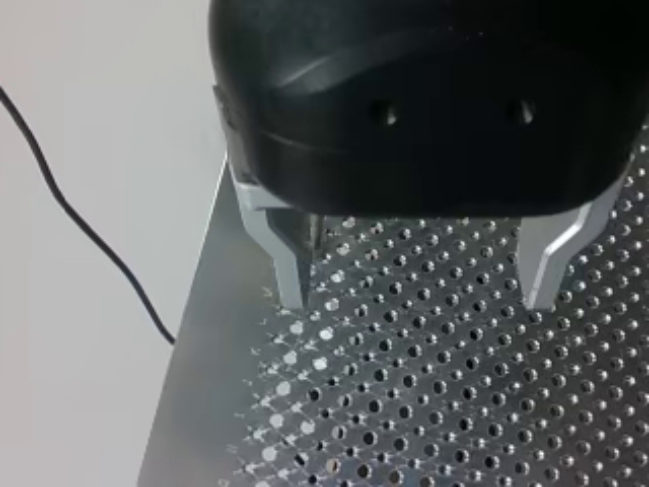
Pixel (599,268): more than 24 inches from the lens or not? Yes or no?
No

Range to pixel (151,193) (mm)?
433

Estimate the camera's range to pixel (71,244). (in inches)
16.6

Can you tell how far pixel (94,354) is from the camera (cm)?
40.3

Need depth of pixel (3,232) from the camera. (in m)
0.421

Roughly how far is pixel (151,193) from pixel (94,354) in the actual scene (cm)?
11.2

